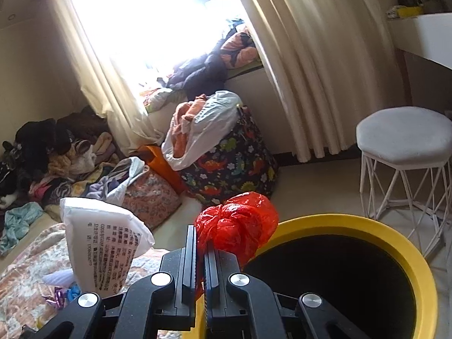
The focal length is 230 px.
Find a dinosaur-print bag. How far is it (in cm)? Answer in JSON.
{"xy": [239, 165], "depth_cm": 110.0}
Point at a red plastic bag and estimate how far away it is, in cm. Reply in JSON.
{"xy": [239, 225], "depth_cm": 12.6}
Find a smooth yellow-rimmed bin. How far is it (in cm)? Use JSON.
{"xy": [366, 230], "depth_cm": 21.6}
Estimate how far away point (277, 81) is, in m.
0.979
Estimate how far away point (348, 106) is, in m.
0.927
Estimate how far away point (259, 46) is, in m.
0.936
